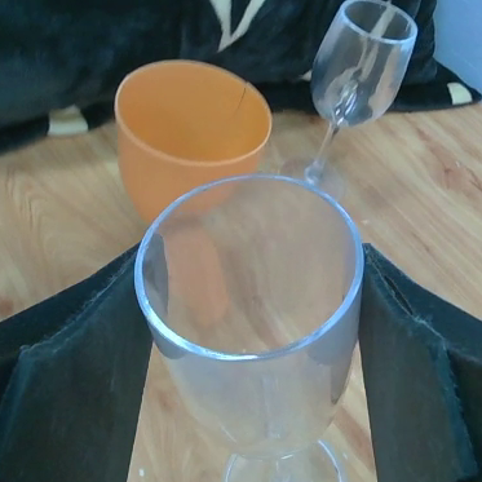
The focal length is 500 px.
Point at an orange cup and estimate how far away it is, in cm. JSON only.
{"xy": [193, 120], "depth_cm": 31.5}
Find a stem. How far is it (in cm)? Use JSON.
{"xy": [315, 168], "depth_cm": 48.4}
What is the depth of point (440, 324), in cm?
8.6
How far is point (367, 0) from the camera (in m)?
0.375
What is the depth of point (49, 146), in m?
0.441
